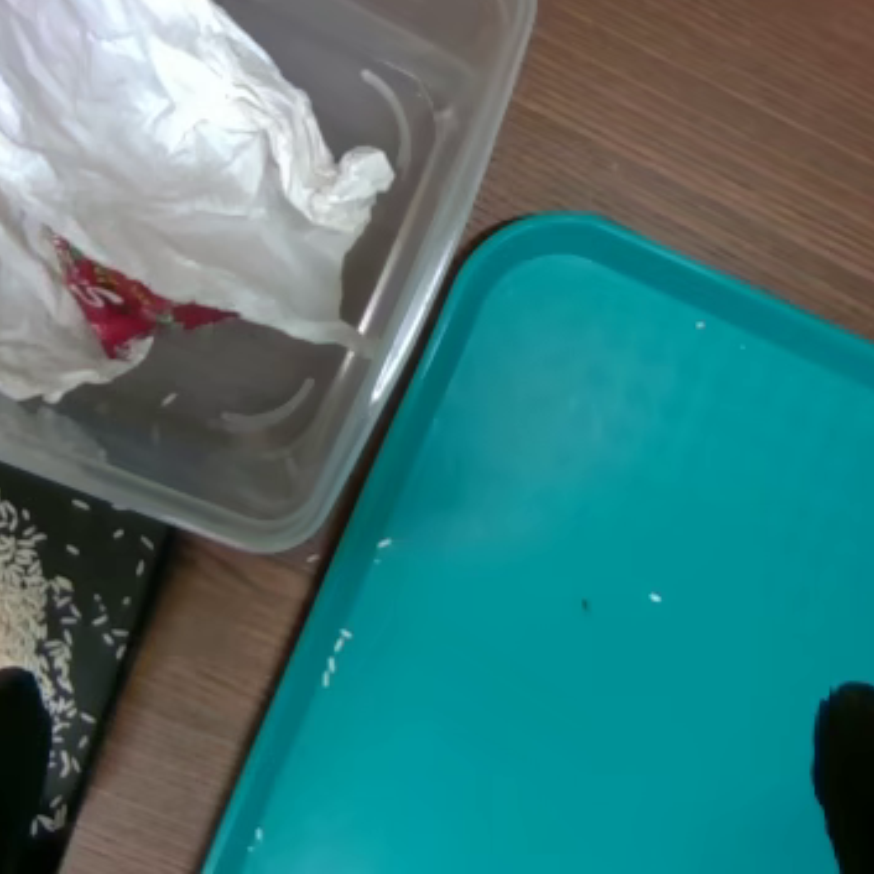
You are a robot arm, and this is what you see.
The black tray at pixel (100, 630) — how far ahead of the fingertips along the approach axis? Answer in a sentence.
The approach depth from the fingertips to the black tray at pixel (100, 630) is about 18.5 centimetres.
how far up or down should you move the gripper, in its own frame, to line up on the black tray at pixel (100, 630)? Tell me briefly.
You'd move 14.3 centimetres down.
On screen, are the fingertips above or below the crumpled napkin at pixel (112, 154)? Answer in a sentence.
In the camera image, the fingertips are below the crumpled napkin at pixel (112, 154).
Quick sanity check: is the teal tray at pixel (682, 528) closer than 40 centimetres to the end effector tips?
yes
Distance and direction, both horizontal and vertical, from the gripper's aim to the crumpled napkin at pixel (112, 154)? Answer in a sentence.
For a straight-on approach to the crumpled napkin at pixel (112, 154), shift the end effector 11.1 centimetres left and 3.7 centimetres up.
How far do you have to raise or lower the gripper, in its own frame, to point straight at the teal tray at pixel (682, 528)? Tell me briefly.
The gripper should go 11.6 centimetres down.
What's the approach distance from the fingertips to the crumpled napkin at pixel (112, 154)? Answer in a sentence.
Looking down the gripper's axis, the fingertips are behind the crumpled napkin at pixel (112, 154) by 21.6 centimetres.
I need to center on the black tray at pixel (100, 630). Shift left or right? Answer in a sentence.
The black tray at pixel (100, 630) is positioned to the gripper's left.
